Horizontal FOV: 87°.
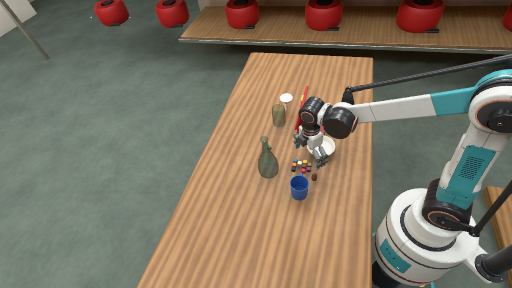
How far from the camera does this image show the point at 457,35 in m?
2.62

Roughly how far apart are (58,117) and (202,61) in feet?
6.17

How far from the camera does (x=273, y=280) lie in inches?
43.61

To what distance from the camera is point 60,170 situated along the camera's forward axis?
2.69 meters

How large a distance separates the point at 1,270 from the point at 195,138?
1833mm

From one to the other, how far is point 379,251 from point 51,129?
11.631ft

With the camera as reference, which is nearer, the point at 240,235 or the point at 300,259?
the point at 300,259

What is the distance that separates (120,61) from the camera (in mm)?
3915

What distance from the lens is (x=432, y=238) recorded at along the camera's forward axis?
0.90 metres

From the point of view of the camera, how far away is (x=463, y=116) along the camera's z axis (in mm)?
2527

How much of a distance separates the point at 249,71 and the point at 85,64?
3.19 metres

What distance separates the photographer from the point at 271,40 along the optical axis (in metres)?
2.99

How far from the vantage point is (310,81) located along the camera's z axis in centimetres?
189.6

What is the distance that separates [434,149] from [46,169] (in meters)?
3.69

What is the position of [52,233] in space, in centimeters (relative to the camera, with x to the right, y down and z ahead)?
(-169.7, 74.6, 224.8)

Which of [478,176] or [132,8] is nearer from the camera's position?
[478,176]

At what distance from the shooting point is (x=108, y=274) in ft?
6.49

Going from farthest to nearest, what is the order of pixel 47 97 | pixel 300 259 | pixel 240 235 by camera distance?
pixel 47 97, pixel 240 235, pixel 300 259

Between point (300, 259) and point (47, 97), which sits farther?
point (47, 97)

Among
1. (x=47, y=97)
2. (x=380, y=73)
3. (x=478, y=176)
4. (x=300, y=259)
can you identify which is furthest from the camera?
(x=47, y=97)

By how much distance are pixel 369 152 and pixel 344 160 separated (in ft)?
0.48

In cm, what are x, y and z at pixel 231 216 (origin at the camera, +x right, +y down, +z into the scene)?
(-11.9, 35.3, 131.1)

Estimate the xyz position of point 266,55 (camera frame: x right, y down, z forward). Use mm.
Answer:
(84, -712, 2170)
